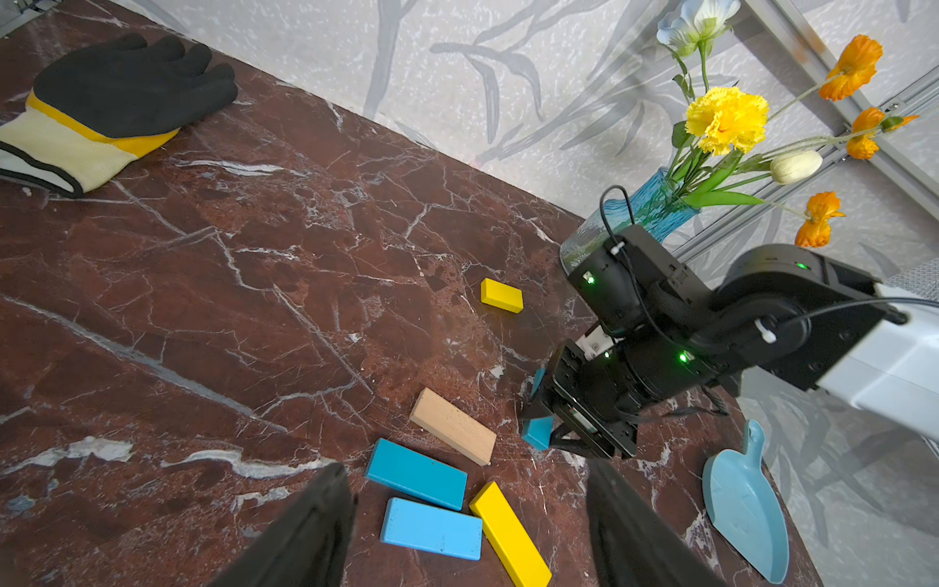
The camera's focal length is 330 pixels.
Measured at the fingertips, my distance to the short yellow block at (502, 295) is 36.5 centimeters.
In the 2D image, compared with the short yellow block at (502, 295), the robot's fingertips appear lower.
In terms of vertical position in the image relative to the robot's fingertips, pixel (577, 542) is further down.
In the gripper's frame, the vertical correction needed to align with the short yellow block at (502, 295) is 12.0 centimeters down.
